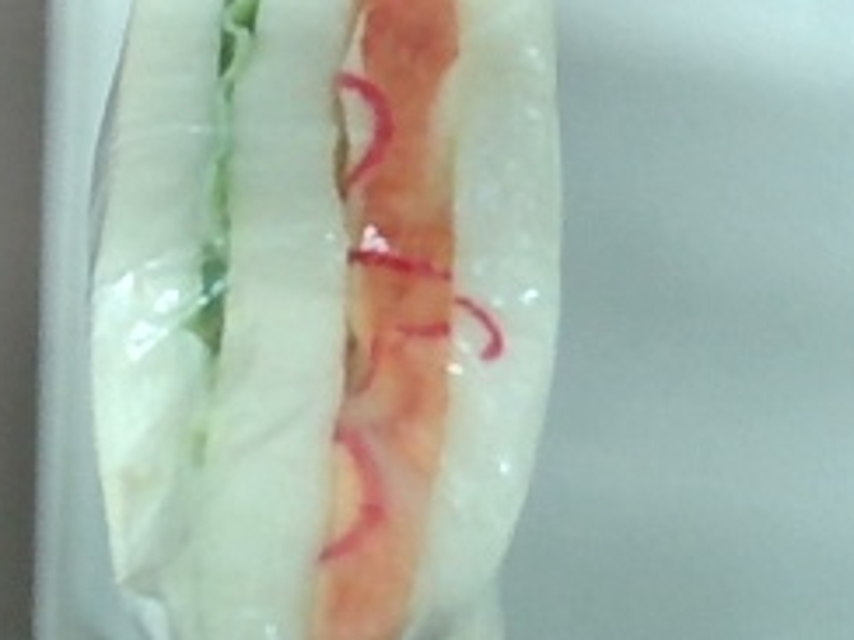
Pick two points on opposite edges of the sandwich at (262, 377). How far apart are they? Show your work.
Real span ≈ 4.6 cm
Edge pixels: (92, 377), (551, 377)
Span in pixels = 551 - 92 = 459 px
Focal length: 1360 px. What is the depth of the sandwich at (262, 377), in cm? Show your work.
Distance from the camera = focal length · real span / span in pixels = 1360 · 4.6 / 459 = 13.6 cm
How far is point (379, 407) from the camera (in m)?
0.131
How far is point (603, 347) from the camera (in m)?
0.360
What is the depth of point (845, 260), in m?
0.352
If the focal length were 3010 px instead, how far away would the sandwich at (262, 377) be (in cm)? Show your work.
Distance from the camera = focal length · real span / span in pixels = 3010 · 4.6 / 459 = 30.2 cm
